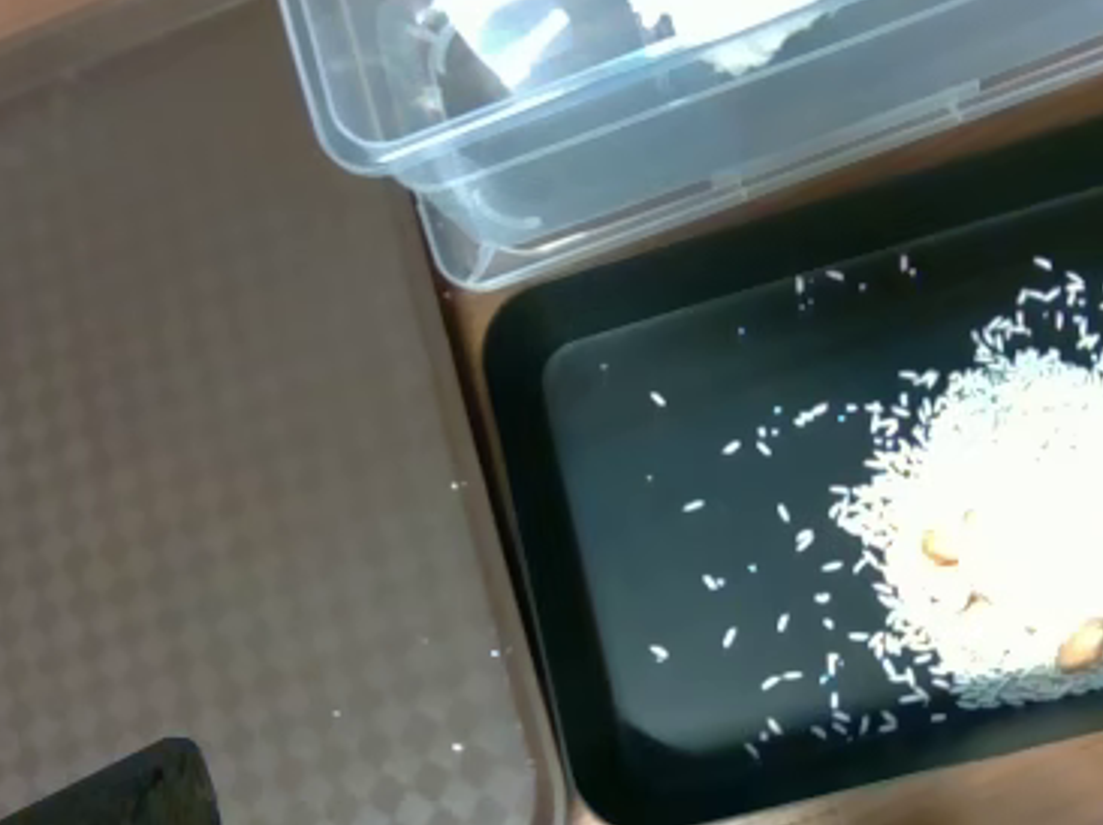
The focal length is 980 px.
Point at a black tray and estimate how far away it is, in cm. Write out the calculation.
Position in the image: (631, 537)
Endpoints: (883, 183), (1033, 745)
Size in pixels = sqrt((1033 - 883)^2 + (745 - 183)^2) = 582 px
Physical size: about 19.7 cm
Distance from the camera = focal length * physical size / size in pixels = 980 * 19.7 / 582 = 33.2 cm
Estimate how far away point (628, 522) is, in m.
0.354
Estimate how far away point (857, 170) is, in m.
0.353
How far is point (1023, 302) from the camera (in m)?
0.342
